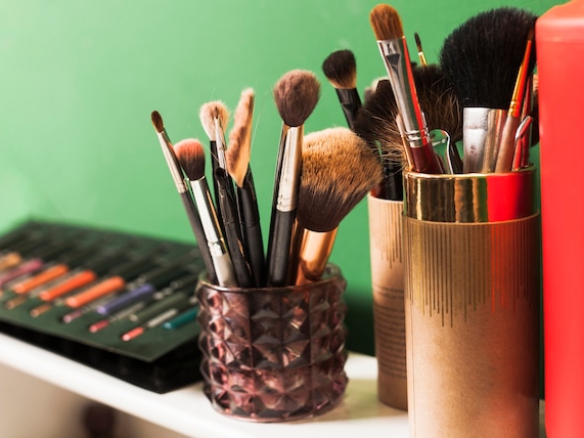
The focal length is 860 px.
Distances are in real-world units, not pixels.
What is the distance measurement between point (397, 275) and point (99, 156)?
47 cm

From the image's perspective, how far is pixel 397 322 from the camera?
56cm

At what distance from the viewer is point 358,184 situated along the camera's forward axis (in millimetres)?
499

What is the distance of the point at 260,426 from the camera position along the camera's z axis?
0.55 metres

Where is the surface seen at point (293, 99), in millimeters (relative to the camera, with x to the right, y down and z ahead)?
(1, -68, 493)

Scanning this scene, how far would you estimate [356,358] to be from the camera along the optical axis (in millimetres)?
683

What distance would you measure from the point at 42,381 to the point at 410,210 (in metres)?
0.46

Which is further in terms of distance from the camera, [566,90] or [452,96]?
[452,96]

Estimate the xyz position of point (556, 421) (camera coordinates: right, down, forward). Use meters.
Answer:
(0.14, 0.10, 0.44)

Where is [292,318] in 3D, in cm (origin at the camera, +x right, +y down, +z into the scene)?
(0, 6, 55)

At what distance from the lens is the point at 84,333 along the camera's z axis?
0.69 m

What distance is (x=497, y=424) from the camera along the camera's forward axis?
459 mm

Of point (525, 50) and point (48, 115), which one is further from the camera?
point (48, 115)

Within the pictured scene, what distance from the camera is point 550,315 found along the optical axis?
430 millimetres

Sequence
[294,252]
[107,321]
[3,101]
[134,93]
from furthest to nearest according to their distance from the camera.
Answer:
[3,101] > [134,93] > [107,321] > [294,252]

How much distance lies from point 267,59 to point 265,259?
0.71 feet

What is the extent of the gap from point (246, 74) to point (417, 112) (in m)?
0.32

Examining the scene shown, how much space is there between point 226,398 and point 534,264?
0.23 m

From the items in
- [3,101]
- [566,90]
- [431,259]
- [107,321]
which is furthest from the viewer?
[3,101]

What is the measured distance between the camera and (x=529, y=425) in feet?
1.54

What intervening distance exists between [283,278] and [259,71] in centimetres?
24

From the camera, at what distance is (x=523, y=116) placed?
1.46 ft

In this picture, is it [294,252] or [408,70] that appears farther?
[294,252]
